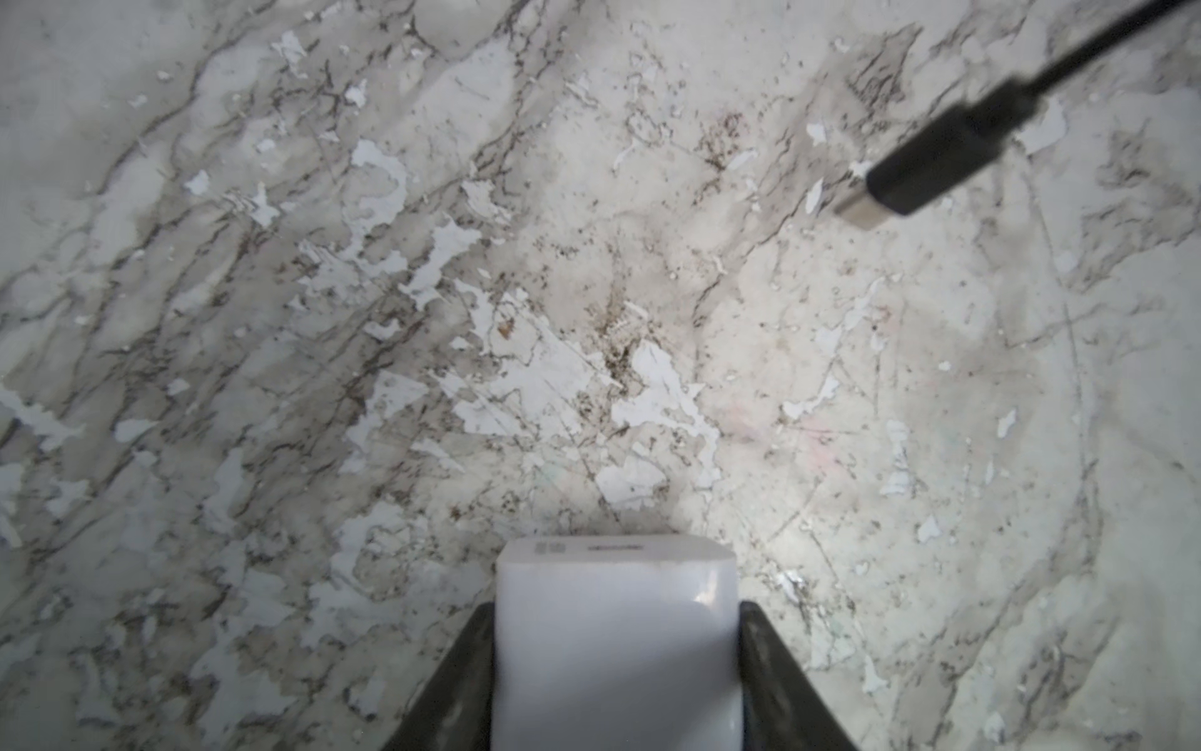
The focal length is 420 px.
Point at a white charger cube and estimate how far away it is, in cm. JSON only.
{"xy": [615, 611], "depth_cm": 7.9}
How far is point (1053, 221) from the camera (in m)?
0.138
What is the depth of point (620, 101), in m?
0.132
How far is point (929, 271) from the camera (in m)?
0.131
